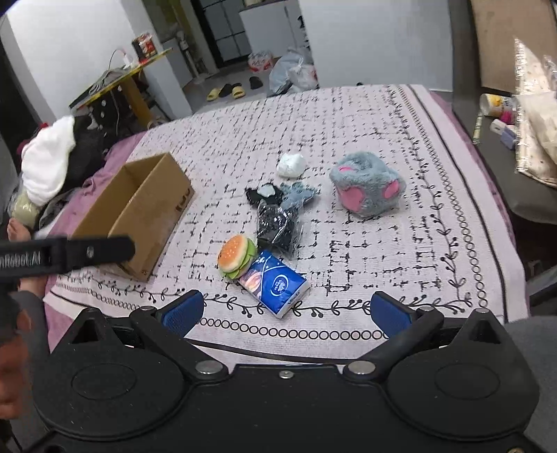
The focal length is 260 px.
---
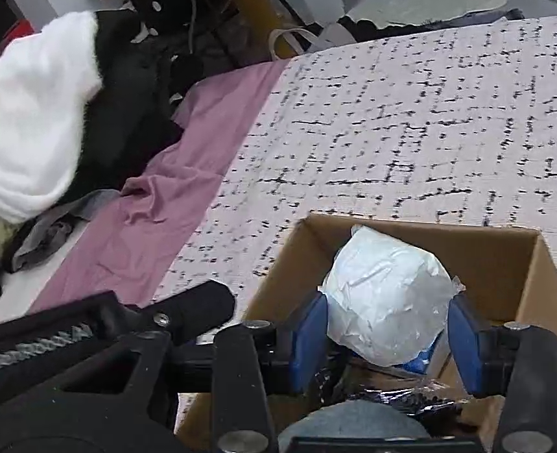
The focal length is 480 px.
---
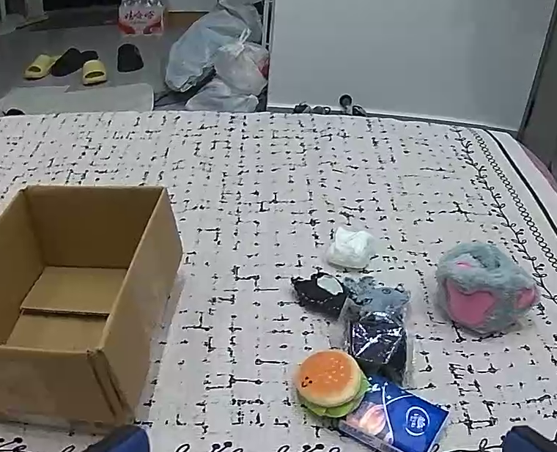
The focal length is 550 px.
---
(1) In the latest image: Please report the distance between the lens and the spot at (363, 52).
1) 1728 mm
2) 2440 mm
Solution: 1) 1728 mm
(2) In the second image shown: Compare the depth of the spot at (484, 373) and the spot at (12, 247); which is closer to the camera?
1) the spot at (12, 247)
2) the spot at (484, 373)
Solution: 2) the spot at (484, 373)
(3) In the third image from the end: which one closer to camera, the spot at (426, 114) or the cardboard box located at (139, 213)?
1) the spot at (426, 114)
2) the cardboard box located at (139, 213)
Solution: 2) the cardboard box located at (139, 213)
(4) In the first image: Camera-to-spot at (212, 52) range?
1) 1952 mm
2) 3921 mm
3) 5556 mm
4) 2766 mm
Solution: 4) 2766 mm
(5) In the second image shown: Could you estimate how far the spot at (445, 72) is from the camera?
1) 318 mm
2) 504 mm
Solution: 2) 504 mm
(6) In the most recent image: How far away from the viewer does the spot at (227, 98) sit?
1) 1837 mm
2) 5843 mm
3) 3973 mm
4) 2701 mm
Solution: 1) 1837 mm
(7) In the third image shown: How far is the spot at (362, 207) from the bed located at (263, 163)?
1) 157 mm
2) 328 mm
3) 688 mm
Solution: 1) 157 mm
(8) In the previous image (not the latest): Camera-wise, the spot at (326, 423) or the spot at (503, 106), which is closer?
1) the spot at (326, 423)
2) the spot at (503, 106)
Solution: 1) the spot at (326, 423)
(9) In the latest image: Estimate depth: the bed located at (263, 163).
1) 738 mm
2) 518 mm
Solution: 1) 738 mm
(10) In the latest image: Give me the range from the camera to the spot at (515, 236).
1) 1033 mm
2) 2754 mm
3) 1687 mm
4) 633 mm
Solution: 4) 633 mm
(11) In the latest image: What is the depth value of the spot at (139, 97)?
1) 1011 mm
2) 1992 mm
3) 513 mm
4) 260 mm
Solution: 2) 1992 mm
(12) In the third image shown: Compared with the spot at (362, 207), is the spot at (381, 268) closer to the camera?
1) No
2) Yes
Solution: 2) Yes
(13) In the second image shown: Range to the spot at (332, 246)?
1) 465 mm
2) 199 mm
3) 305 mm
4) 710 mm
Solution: 3) 305 mm
